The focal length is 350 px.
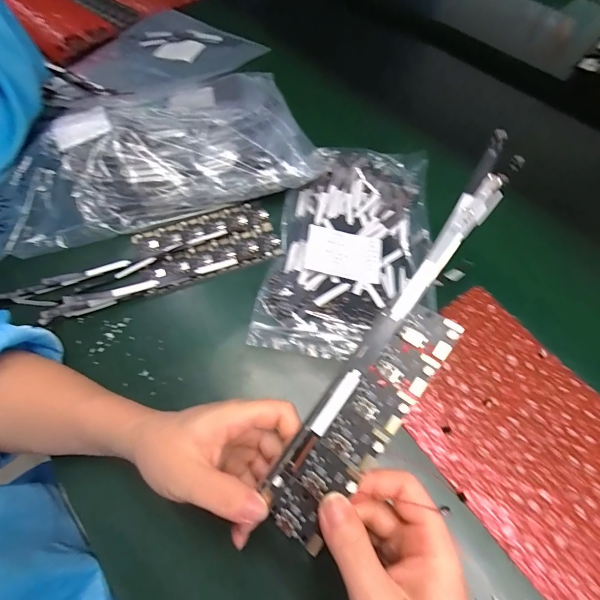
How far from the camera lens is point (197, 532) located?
244 mm

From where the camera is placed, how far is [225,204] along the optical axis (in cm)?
36.3

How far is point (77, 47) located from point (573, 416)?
73.9 cm

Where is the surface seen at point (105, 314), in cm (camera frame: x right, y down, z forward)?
(-17.3, 1.3, 31.0)

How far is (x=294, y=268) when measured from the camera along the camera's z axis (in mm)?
322

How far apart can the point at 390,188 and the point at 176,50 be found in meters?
0.41

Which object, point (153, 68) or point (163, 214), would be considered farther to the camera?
point (153, 68)

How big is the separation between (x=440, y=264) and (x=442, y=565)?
13.8 cm

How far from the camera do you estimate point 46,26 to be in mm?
498

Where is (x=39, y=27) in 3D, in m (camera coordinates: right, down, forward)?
(-0.372, -0.390, 0.501)

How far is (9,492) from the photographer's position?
0.725 feet

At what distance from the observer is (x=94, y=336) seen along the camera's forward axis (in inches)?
11.80

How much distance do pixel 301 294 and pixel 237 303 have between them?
5.9 centimetres

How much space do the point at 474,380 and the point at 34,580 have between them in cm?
31.3

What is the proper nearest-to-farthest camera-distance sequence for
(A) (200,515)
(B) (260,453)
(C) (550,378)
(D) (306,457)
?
1. (D) (306,457)
2. (B) (260,453)
3. (A) (200,515)
4. (C) (550,378)

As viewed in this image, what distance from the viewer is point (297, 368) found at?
0.934ft

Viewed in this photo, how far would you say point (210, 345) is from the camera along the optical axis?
293mm

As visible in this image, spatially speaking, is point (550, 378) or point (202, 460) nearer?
point (202, 460)

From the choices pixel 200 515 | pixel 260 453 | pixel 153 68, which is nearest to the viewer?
pixel 260 453

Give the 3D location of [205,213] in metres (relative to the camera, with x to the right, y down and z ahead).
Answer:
(-0.097, -0.089, 0.360)

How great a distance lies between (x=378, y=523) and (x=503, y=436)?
0.14 m

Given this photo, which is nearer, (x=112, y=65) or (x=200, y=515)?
(x=200, y=515)

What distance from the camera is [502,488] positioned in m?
0.24
